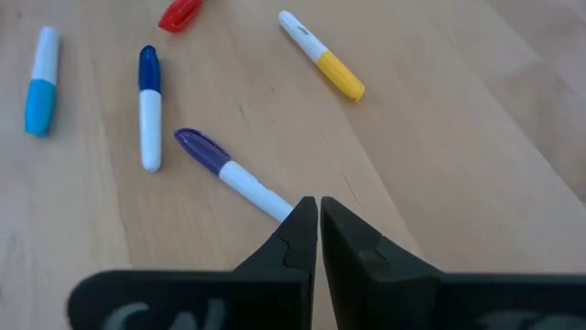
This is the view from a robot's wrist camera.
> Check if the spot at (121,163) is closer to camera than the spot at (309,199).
No
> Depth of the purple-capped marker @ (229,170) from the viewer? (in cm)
Approximately 16.0 cm
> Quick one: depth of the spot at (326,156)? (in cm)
Approximately 17.5 cm
